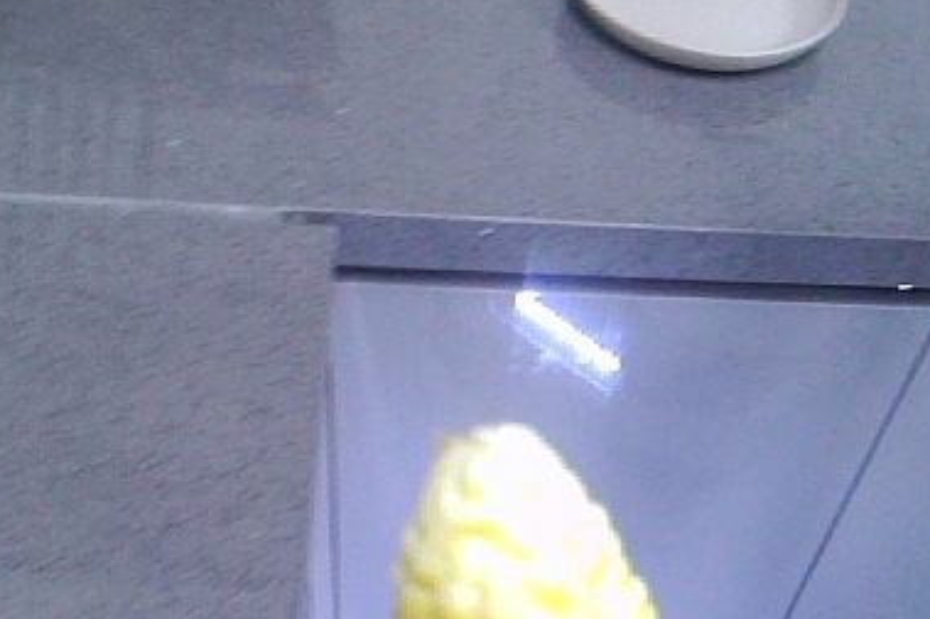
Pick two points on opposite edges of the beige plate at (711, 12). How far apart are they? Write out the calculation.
Actual size ≈ 18.6 cm
Opposite edges: (585, 12), (845, 12)
Apparent size = 845 − 585 = 260 px
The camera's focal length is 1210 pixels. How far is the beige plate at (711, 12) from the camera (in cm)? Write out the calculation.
Distance from the camera = focal length × actual size ÷ apparent size = 1210 × 18.6 ÷ 260 = 86.6 cm
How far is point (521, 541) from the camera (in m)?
0.10
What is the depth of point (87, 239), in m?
0.69
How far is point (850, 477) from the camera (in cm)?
104.9
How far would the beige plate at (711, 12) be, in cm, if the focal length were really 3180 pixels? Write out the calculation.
Distance from the camera = focal length × actual size ÷ apparent size = 3180 × 18.6 ÷ 260 = 227.5 cm
